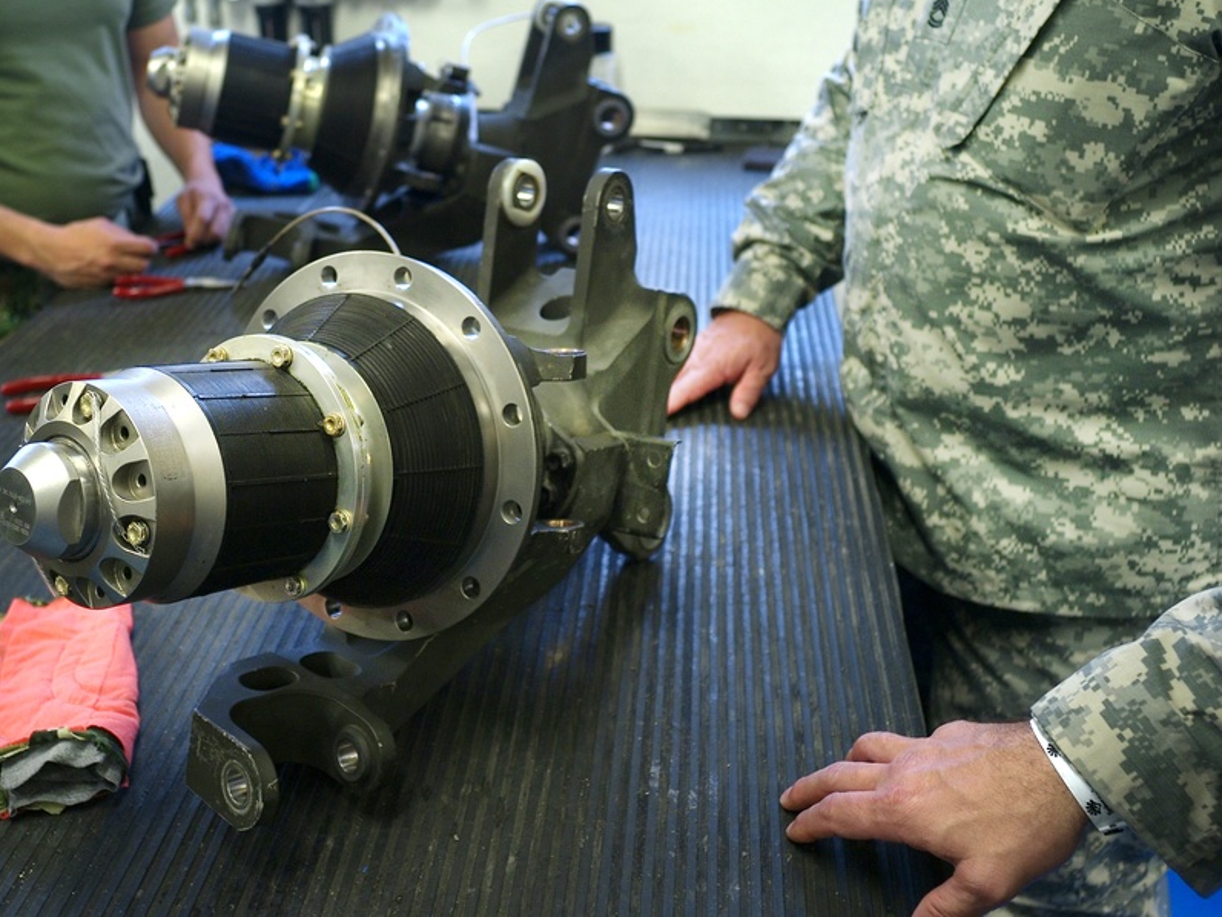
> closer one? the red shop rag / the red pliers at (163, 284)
The nearer one is the red shop rag.
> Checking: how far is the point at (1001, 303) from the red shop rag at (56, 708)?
84 cm or so.
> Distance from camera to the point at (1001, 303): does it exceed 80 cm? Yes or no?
Yes.
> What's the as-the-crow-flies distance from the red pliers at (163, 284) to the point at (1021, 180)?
My estimate is 99 cm.
